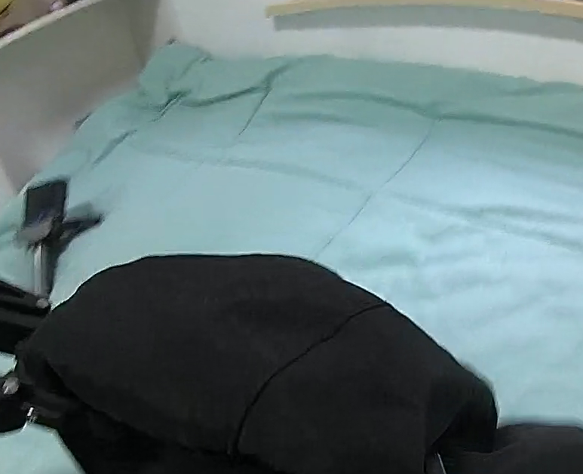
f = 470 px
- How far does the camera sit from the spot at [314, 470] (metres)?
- approximately 0.091 m
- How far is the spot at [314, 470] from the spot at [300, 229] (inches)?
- approximately 19.7 in
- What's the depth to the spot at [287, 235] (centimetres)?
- approximately 58.6 cm
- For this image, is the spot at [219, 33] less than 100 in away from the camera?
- yes
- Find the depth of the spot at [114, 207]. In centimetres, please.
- approximately 79.6 cm
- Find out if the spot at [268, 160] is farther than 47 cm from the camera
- yes
